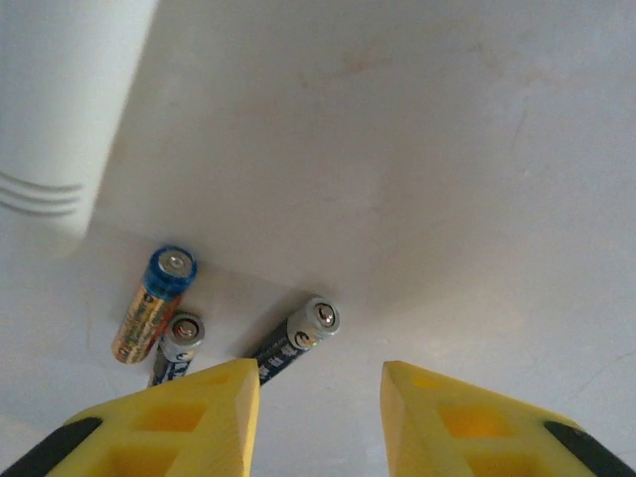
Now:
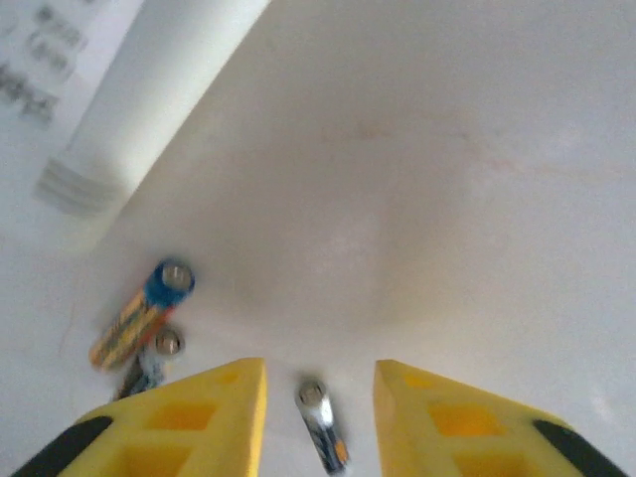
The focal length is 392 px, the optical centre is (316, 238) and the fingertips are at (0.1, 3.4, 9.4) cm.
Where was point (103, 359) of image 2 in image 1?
[125, 352]
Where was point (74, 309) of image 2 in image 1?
[87, 306]
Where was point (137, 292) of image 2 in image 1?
[140, 284]
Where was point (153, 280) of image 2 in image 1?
[150, 271]
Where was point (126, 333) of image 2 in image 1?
[140, 325]
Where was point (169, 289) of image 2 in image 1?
[169, 278]
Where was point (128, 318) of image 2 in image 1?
[137, 311]
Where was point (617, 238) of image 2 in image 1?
out of view
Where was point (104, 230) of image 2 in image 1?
[81, 229]
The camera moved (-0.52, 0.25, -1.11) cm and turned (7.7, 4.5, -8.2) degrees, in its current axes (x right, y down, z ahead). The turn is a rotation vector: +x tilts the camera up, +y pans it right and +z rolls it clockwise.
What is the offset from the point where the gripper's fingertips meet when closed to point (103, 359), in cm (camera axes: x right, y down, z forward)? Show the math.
Same point in image 1: (125, 352)
Lens distortion: small
Without the rotation = (125, 352) rotated by (-7.7, -4.5, 8.2) degrees = (55, 384)
Parallax in x = 55 - 103 = -48 px
Pixels from centre = 55 - 316 = -261 px
Depth = (focal length · move right - pixels from centre · move ahead) / parallax = (392 · (-0.52) - (-261) · (-1.11)) / (-48) = (-203.84 - 289.71) / (-48) = -493.55 / (-48) = 10.3 cm
Right of the camera = (x - centre x) · depth / focal length = (103 - 316) · 10.3 / 392 = -5.6 cm
Down from the camera = (y - centre y) · depth / focal length = (359 - 238) · 10.3 / 392 = 3.2 cm
From the fingertips = (right, down, depth) - fingertips = (-5.6, 3.2, 10.3) - (0.1, 3.4, 9.4) = (-5.7, -0.2, 0.9) cm
Between the fingers? no
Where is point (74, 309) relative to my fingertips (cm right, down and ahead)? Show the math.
Same point in image 1: (87, 306)
Lens distortion: small
Without the rotation = (87, 306) rotated by (-7.7, -4.5, 8.2) degrees = (24, 328)
Parallax in x = 24 - 74 = -50 px
Pixels from centre = 24 - 316 = -292 px
Depth = (focal length · move right - pixels from centre · move ahead) / parallax = (392 · (-0.52) - (-292) · (-1.11)) / (-50) = (-203.84 - 324.12) / (-50) = -527.96 / (-50) = 10.6 cm
Right of the camera = (x - centre x) · depth / focal length = (74 - 316) · 10.6 / 392 = -6.5 cm
Down from the camera = (y - centre y) · depth / focal length = (309 - 238) · 10.6 / 392 = 1.9 cm
From the fingertips = (right, down, depth) - fingertips = (-6.5, 1.9, 10.6) - (0.1, 3.4, 9.4) = (-6.6, -1.5, 1.2) cm
Between the fingers? no
